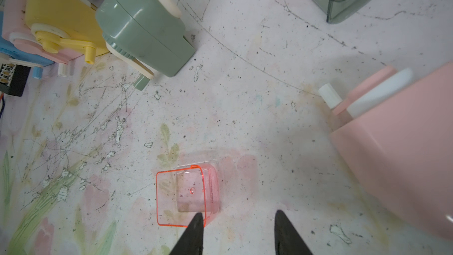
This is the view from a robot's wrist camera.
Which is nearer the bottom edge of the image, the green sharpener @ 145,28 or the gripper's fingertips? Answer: the gripper's fingertips
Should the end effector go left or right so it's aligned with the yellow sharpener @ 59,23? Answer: left
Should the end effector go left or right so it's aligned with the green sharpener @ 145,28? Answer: left
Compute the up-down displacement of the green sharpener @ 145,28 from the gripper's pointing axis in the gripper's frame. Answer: up by 94 millimeters
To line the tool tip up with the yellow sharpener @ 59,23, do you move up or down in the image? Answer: up
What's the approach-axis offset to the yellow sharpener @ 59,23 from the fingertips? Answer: 184 millimeters
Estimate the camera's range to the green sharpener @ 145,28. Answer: 160 millimeters
